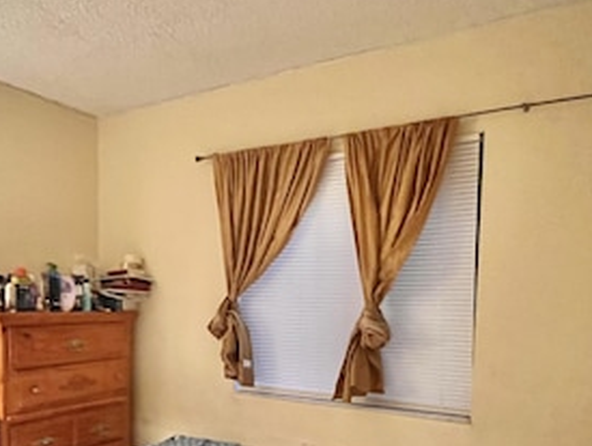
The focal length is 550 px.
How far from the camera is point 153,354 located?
3034 mm

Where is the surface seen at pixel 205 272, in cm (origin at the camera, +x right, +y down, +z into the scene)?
(-51, 29, 295)

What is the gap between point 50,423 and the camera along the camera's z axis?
2460 millimetres

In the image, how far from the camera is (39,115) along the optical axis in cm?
308

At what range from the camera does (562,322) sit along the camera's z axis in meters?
2.18

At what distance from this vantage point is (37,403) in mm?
2405

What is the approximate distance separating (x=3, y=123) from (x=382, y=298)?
7.00 ft

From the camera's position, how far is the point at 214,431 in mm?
2788

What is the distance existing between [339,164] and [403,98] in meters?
0.38

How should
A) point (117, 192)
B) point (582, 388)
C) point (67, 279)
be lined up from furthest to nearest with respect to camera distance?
point (117, 192)
point (67, 279)
point (582, 388)

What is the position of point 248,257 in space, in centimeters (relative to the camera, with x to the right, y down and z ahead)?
(-25, 19, 277)

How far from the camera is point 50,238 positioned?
303 centimetres

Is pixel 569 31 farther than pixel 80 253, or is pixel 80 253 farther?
pixel 80 253

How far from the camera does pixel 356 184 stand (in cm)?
255

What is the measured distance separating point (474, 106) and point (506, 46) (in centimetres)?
24

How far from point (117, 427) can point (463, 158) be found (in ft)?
7.23

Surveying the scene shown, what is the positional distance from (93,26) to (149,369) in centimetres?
177

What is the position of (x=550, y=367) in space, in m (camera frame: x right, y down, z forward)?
(0.96, 0.58, 2.17)

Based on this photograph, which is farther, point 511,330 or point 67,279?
point 67,279

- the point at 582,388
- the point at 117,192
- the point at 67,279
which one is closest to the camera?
the point at 582,388

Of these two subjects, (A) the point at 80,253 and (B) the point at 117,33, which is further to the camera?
(A) the point at 80,253

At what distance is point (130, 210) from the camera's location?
3.23 metres

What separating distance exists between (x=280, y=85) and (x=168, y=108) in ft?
2.30
